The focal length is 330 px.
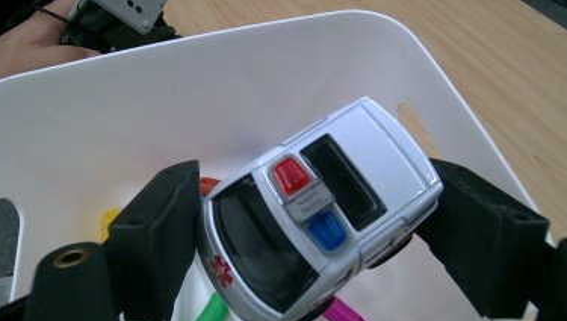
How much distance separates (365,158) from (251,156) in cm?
23.0

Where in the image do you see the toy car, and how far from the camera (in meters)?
(318,217), 0.075 meters

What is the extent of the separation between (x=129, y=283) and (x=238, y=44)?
0.17 m

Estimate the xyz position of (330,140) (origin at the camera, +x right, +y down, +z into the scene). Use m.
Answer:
(0.012, -0.005, 0.082)

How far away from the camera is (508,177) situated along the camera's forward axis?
143 mm

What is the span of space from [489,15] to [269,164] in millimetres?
465

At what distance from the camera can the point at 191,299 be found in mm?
254

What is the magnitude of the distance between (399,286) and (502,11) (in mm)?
384

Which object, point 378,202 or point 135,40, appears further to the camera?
point 135,40

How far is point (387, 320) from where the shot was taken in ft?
0.81

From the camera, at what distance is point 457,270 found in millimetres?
82

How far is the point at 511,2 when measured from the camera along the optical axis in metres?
0.43

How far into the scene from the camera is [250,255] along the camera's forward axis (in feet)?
0.25

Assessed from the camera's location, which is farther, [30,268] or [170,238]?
[30,268]

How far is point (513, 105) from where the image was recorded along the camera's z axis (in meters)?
0.34

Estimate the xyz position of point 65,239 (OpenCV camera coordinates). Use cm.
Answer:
(-15.4, 5.6, 23.1)

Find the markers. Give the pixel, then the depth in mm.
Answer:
[209, 318], 235 mm

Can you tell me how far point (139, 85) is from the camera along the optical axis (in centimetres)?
21.5

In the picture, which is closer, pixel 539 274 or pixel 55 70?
pixel 539 274
